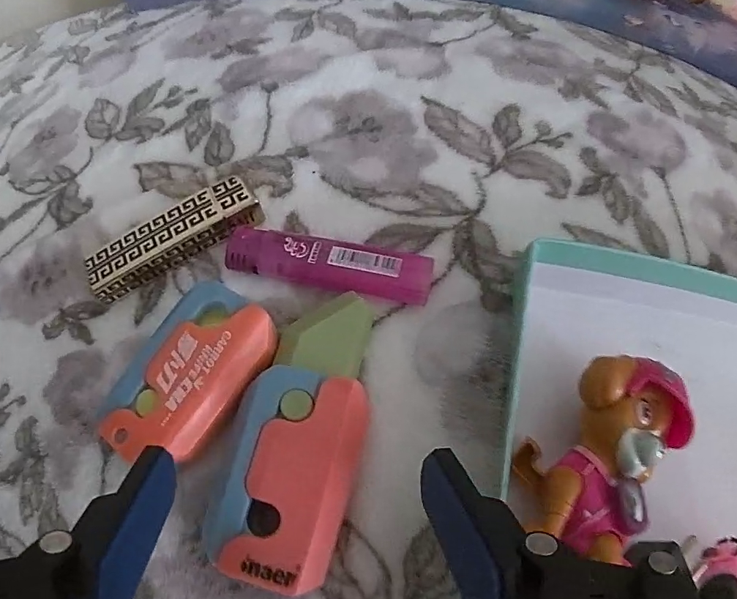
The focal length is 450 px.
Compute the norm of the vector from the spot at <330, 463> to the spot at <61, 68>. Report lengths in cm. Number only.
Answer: 36.7
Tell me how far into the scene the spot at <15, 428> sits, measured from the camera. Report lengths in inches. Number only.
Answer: 5.8
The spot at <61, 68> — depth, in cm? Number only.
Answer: 27.0
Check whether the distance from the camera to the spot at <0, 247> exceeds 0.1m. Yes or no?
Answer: Yes
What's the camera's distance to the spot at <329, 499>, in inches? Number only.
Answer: 4.9
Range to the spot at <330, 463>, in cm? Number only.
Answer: 12.8
